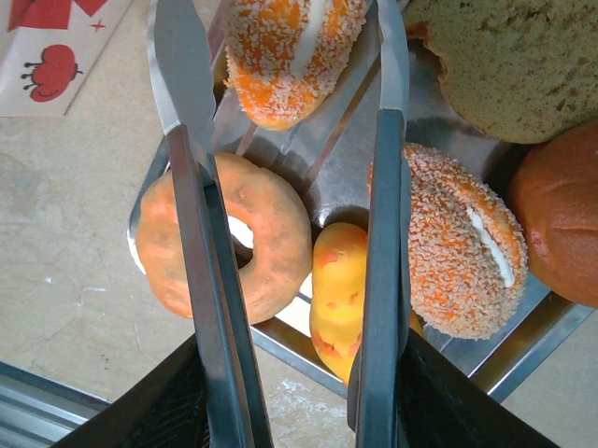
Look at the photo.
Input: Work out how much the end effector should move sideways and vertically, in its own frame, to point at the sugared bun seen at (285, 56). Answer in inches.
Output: Left: 0.3 in; up: 2.5 in
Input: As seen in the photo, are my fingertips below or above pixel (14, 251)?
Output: Below
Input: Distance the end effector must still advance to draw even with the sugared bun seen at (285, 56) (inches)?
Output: 4.0 in
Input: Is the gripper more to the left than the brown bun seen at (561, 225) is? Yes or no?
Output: Yes
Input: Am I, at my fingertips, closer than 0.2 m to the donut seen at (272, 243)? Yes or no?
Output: Yes
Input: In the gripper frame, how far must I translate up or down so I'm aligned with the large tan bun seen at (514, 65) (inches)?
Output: Up: 2.4 in
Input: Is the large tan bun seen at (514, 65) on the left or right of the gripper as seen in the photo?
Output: Right
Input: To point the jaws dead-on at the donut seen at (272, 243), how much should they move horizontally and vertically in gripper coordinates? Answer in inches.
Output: Left: 0.7 in; down: 1.2 in
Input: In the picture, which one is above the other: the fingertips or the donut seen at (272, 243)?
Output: The donut seen at (272, 243)
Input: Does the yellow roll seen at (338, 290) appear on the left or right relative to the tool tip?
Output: Right
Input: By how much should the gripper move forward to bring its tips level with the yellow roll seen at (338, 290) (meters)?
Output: 0.088 m
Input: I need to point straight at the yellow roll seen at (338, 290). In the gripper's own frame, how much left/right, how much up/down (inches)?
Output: Right: 0.7 in; down: 2.0 in
